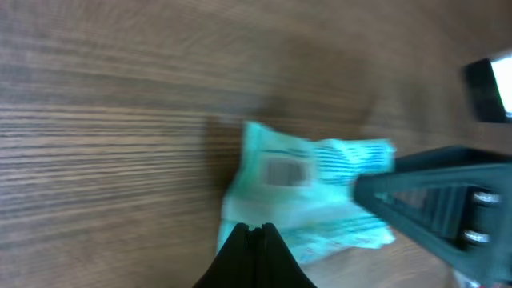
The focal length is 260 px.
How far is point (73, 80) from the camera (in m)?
0.099
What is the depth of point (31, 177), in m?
0.092
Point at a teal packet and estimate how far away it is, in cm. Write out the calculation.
Location: (308, 180)
Edges: (303, 263), (319, 141)
Size in pixels = sqrt((319 - 303)**2 + (263 - 141)**2) = 123 px
True size ~ 7.5 cm
Depth = focal length * true size / size in pixels = 260 * 7.5 / 123 = 15.9 cm
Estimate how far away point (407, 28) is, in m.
0.246
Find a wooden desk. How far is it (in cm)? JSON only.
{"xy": [105, 120], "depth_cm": 10.5}
